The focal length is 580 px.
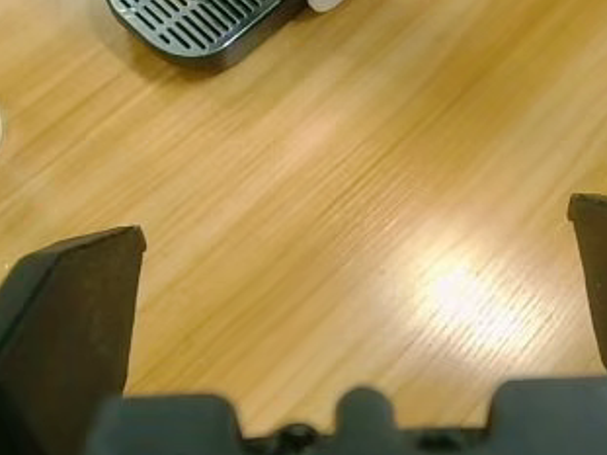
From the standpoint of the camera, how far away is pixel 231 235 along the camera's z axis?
32.9 centimetres

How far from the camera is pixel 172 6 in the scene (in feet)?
1.130

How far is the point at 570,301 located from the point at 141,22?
0.292 m

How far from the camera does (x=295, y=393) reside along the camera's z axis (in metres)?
0.303

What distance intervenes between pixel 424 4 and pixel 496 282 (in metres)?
0.191

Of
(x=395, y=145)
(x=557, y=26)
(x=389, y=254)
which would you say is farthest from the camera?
(x=557, y=26)

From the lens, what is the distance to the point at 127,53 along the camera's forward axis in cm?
36.2

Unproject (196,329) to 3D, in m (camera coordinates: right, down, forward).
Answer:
(-0.057, 0.054, 0.311)

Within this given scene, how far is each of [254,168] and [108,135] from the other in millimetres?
84

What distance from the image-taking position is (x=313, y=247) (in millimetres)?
330

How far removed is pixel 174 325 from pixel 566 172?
253 mm

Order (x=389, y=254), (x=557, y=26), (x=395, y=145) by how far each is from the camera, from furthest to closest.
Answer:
(x=557, y=26) → (x=395, y=145) → (x=389, y=254)

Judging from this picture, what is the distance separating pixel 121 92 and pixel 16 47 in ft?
0.216

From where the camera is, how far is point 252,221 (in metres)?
0.333

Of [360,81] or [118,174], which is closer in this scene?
[118,174]

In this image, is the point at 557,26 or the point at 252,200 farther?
the point at 557,26

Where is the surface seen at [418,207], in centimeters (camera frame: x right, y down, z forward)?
(6.9, -1.2, 34.2)

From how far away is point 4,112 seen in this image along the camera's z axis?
1.129 feet

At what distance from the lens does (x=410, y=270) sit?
32.9cm

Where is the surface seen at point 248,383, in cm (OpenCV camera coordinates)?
(-2.9, 8.2, 30.3)

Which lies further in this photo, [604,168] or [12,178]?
[604,168]

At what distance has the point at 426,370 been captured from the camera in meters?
0.311
